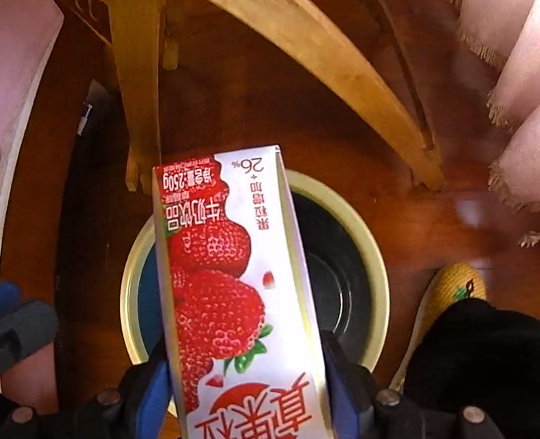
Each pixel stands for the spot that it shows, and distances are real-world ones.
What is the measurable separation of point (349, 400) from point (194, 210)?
80 mm

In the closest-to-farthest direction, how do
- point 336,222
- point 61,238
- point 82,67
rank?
point 336,222, point 82,67, point 61,238

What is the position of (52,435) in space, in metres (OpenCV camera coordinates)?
(-0.058, 0.056, 0.051)

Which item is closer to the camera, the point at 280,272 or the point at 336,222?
the point at 280,272

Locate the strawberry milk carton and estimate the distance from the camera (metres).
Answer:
(241,314), 0.094 metres

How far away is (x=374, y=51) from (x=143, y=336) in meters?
0.67

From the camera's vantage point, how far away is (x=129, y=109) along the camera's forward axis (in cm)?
27.9

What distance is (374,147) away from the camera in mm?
516

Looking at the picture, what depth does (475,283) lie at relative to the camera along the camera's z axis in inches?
14.73

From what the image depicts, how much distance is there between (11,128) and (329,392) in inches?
19.74

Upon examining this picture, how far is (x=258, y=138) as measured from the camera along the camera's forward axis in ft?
1.85

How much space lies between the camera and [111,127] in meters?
0.65

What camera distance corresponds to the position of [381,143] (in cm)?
51.5

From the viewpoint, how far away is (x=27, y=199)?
0.36m

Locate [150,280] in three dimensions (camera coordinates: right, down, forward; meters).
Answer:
(-0.120, 0.059, 0.288)

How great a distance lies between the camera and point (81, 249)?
1.934 feet

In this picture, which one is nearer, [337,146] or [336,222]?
[336,222]

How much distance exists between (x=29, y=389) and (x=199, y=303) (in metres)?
0.44
